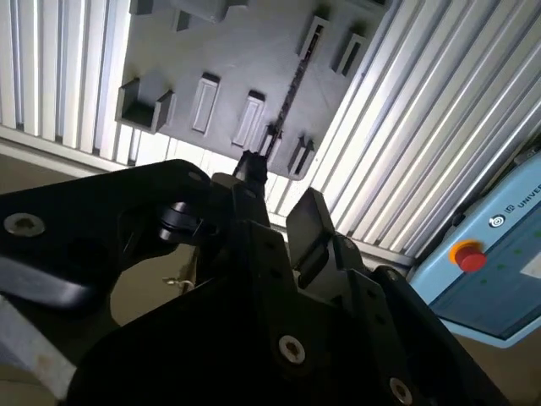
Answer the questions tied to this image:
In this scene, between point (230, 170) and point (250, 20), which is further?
point (230, 170)

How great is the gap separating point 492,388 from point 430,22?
31.4 cm

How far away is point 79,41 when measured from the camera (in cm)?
31.2

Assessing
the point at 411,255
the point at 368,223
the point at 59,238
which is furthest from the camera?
the point at 411,255

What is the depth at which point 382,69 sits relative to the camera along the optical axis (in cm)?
32.1

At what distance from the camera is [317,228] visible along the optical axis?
0.128 meters

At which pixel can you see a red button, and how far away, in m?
(468, 255), 0.367 m

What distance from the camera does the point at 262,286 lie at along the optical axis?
0.073 m

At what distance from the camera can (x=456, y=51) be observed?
311 millimetres

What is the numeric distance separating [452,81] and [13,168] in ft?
1.599

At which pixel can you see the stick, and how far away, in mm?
(292, 85), 322 mm

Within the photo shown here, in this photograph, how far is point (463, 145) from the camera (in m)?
0.361

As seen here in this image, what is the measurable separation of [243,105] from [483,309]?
41.5 cm

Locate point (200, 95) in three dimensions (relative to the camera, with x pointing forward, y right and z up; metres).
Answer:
(0.323, -0.067, 0.103)

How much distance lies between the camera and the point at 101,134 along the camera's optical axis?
1.185ft

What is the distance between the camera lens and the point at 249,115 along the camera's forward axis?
0.334m

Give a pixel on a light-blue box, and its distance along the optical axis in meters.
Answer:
(489, 245), 0.379 meters

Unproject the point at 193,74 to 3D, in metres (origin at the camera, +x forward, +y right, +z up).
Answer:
(0.319, -0.073, 0.122)

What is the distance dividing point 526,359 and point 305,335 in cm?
70.4

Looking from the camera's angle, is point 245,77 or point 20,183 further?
point 20,183
